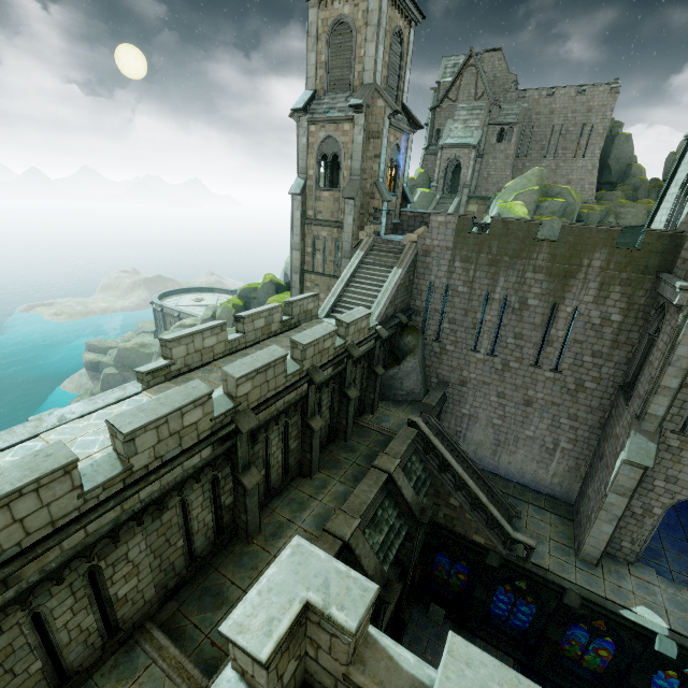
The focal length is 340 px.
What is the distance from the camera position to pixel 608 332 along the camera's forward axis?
655 inches

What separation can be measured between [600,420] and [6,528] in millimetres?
22317

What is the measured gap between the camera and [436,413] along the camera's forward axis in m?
19.8

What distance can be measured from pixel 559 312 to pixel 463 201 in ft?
105

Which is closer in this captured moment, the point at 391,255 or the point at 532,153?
the point at 391,255

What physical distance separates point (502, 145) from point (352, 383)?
4313 cm

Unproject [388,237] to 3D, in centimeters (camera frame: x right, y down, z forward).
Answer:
(287, -687, 2209)

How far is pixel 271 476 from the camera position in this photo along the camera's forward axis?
12.5 metres

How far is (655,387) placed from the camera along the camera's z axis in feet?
43.5

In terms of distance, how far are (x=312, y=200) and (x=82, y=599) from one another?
2241 cm

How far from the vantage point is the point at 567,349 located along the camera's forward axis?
17.7m

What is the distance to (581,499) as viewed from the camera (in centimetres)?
1806

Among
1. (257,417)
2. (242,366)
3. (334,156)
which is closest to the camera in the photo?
(242,366)

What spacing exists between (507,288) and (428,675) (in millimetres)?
17639

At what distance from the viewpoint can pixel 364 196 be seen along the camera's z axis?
21891 millimetres

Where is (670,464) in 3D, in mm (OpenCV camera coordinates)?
(13352, 4949, 14078)

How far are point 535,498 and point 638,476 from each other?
6471 millimetres

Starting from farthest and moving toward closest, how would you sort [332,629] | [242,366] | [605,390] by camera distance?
[605,390], [242,366], [332,629]

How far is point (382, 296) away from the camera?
18.4 meters

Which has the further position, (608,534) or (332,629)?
(608,534)

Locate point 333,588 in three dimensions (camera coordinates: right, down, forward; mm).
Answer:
(-120, 2880, 4051)

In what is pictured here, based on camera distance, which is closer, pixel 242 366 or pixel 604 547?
pixel 242 366

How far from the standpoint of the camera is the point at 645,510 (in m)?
15.0
